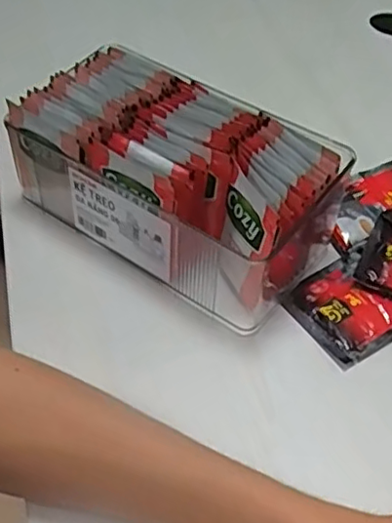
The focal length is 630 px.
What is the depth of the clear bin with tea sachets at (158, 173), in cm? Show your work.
Opposite edges: (7, 101), (294, 283)
Actual size ≈ 22.8 cm
Size in pixels = √((294 − 7)² + (283 − 101)²) = 340 px
Distance = focal length × actual size / size in pixels = 630 × 22.8 / 340 = 42.2 cm
